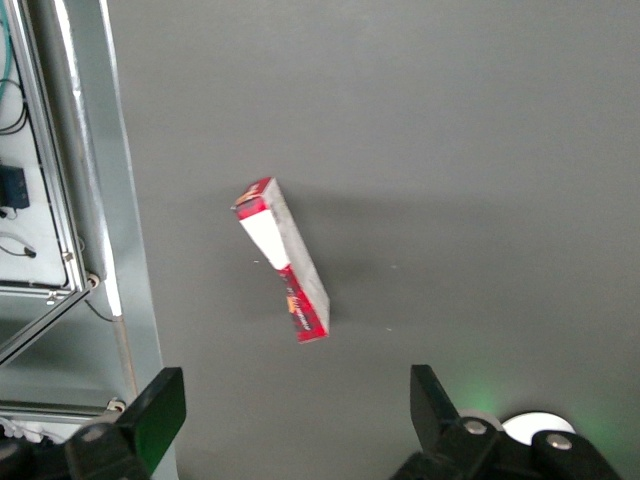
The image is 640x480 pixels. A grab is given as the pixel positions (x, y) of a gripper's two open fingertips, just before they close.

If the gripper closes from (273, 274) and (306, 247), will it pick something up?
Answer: Yes

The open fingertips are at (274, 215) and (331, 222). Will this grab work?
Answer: No

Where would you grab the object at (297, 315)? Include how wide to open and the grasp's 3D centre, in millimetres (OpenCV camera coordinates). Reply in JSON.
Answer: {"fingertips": [[273, 280], [314, 262]], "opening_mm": 63, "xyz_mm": [-39, 35, 520]}

